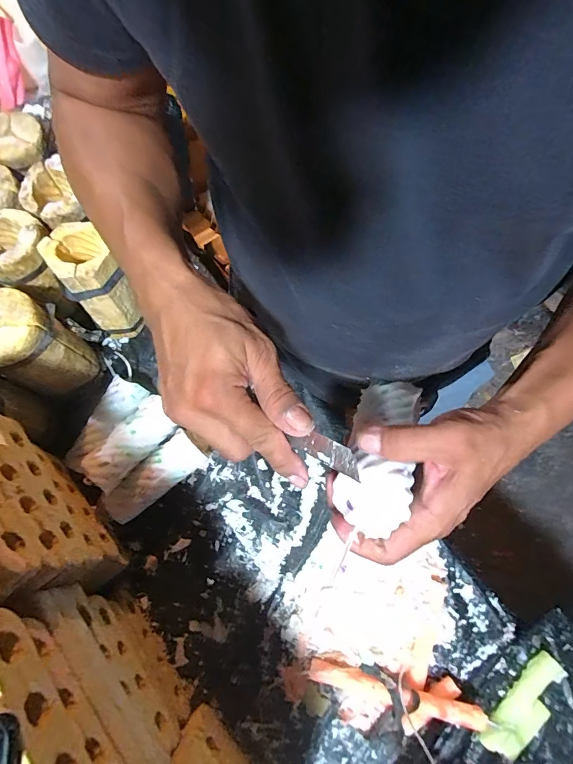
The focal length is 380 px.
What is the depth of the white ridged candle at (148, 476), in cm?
51.7
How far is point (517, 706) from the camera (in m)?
0.432
